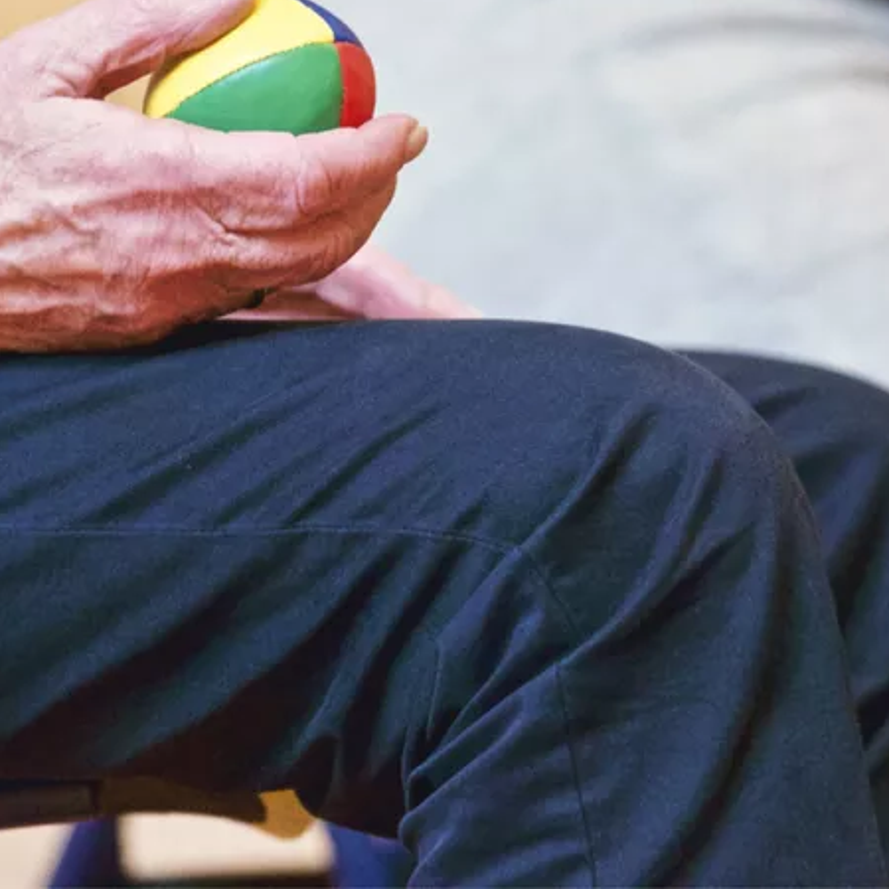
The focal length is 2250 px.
**Depth of the colorful ball at 271,74 from the viewer? (in cm) Tell me briefly.**
The camera is 67.8 cm from the colorful ball at 271,74.

